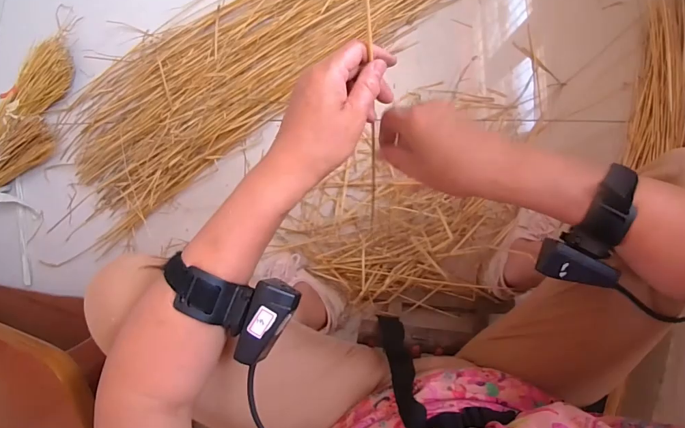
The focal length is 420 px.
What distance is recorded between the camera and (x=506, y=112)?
2.249 feet

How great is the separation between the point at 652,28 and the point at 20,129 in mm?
1326

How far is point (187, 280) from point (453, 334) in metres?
0.391

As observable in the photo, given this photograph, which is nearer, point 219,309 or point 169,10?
point 219,309

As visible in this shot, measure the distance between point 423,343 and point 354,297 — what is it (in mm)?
182

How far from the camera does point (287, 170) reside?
0.977ft

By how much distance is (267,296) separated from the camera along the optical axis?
305 mm

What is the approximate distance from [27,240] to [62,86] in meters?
0.380

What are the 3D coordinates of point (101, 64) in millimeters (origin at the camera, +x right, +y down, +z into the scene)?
(-518, -293, 745)

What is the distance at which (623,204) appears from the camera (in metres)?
0.254

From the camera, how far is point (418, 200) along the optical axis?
685 mm

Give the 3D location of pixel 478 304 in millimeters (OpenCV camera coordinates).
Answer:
(239, 168, 713)

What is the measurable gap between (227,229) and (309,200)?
17.24 inches

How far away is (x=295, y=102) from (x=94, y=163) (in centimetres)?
63.6

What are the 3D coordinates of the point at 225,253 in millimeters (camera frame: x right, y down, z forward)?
(-84, 30, 294)

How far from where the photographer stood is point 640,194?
252mm

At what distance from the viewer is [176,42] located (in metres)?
0.708

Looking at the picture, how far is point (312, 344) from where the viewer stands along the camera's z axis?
461mm

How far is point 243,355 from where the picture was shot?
1.018 ft
